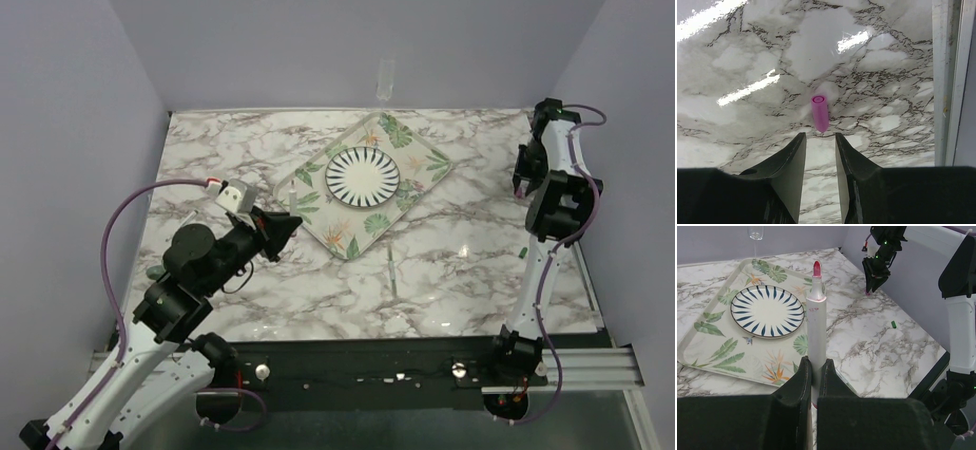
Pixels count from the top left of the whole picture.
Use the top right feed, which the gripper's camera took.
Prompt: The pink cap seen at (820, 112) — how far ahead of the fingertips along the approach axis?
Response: 1.4cm along the approach axis.

